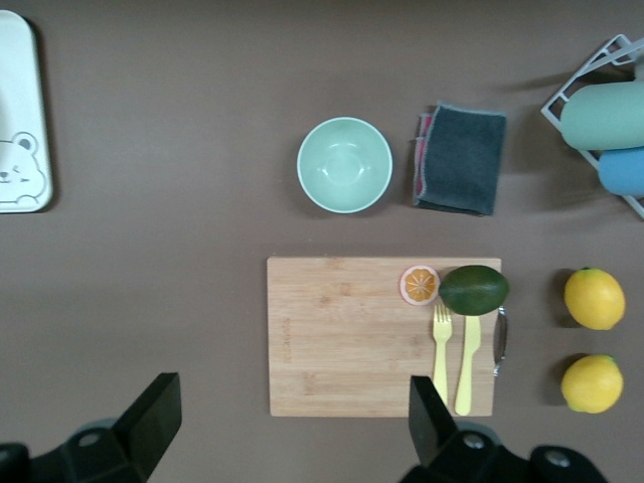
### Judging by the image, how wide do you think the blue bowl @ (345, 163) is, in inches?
About 4.8 inches, judging by the image.

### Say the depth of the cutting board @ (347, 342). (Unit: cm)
56.6 centimeters or so.

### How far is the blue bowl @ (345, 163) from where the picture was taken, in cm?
Looks like 54.0 centimeters.

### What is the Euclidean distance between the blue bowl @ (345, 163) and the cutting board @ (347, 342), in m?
About 0.256 meters, straight-line.

